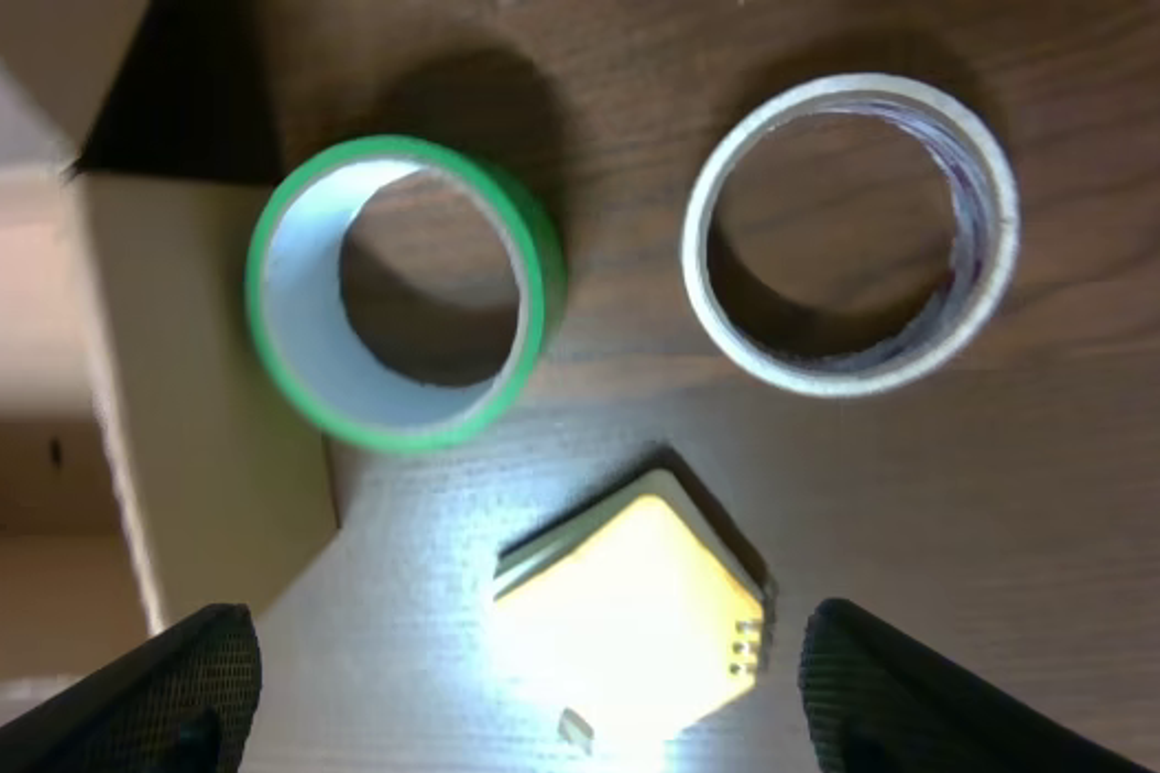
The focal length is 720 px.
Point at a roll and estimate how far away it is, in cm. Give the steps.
Location: (888, 98)
Edge pixels: (683, 234), (1018, 234)
Apparent span = 1018 - 683 = 335 px
Physical span ≈ 9.0 cm
Distance from the camera = focal length * physical span / apparent span = 720 * 9.0 / 335 = 19.3 cm
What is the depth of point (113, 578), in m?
0.26
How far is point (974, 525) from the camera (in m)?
0.24
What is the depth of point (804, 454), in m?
0.24
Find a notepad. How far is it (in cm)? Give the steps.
Location: (628, 597)
Edge pixels: (575, 519), (693, 722)
Apparent span = sqrt((693 - 575)^2 + (722 - 519)^2) = 235 px
Physical span ≈ 8.7 cm
Distance from the camera = focal length * physical span / apparent span = 720 * 8.7 / 235 = 26.7 cm
